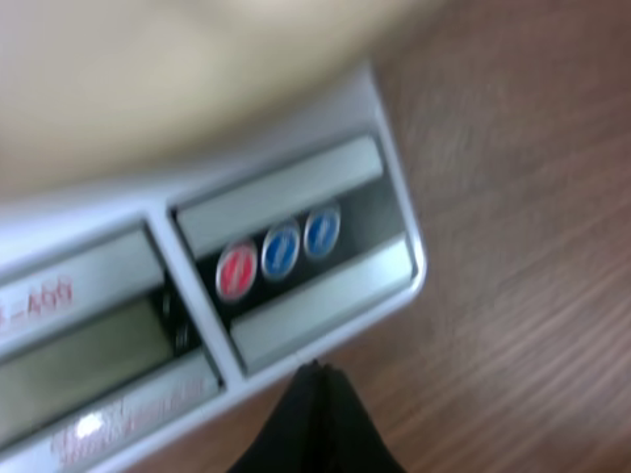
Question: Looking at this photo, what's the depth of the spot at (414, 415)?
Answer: 0.167 meters

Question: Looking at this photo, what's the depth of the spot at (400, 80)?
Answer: 0.161 meters

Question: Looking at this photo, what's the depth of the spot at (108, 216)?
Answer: 0.108 meters

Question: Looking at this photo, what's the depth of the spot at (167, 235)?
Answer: 0.114 meters

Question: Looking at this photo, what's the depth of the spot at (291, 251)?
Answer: 0.128 meters

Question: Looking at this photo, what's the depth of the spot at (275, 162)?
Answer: 0.123 meters

